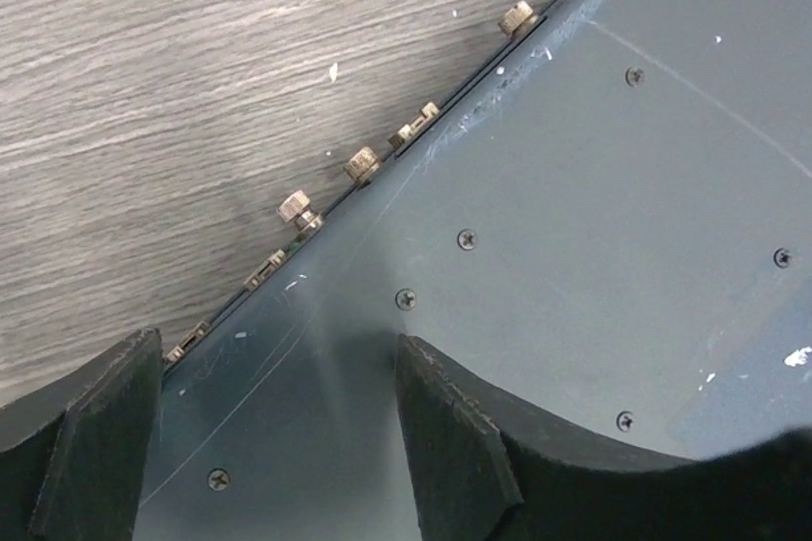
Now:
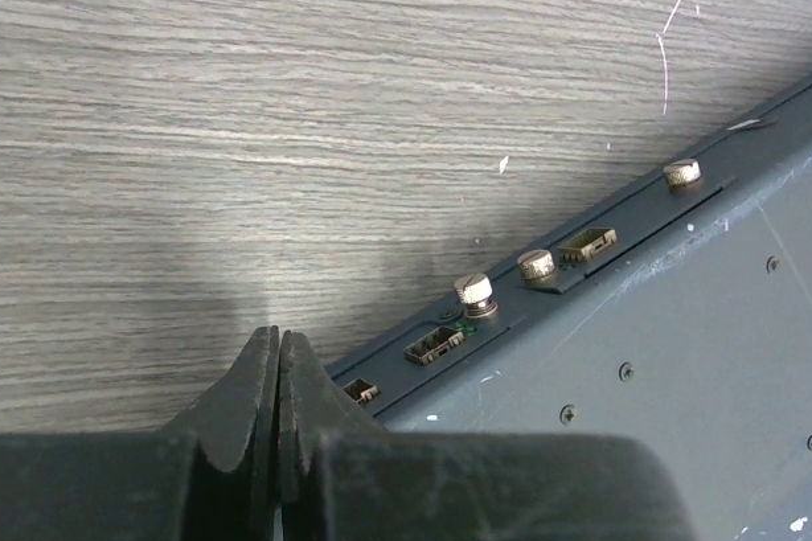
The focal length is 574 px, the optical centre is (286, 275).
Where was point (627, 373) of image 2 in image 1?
[469, 240]
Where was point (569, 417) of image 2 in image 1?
[407, 301]
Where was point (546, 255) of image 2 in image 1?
[362, 150]
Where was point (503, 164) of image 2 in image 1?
[333, 72]
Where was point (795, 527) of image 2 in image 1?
[794, 361]
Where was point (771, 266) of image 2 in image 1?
[633, 78]
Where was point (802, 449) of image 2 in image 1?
[767, 269]
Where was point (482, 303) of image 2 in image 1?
[305, 215]
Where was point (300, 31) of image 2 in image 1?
[87, 27]
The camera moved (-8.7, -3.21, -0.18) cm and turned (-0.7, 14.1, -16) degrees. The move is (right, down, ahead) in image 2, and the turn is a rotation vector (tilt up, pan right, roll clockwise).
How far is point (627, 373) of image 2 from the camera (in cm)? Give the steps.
Match in image 1: (469, 240)
Lens distortion: small
With the camera's turn undone = (469, 240) rotated by (0.7, -14.1, 16) degrees = (327, 265)
Disparity in x = 327 - 627 = -300 px
Pixels from centre = 327 - 286 = 41 px
Depth = (focal length * move right - pixels from centre * move ahead) / disparity = (574 * (-8.7) - 41 * (-0.18)) / (-300) = (-4993.8 - (-7.38)) / (-300) = -4986.42 / (-300) = 16.6 cm
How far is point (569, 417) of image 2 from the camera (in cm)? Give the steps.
Match in image 1: (407, 301)
Lens distortion: small
With the camera's turn undone = (407, 301) rotated by (0.7, -14.1, 16) degrees = (255, 306)
Disparity in x = 255 - 569 = -314 px
Pixels from centre = 255 - 286 = -31 px
Depth = (focal length * move right - pixels from centre * move ahead) / disparity = (574 * (-8.7) - (-31) * (-0.18)) / (-314) = (-4993.8 - 5.58) / (-314) = -4999.38 / (-314) = 15.9 cm
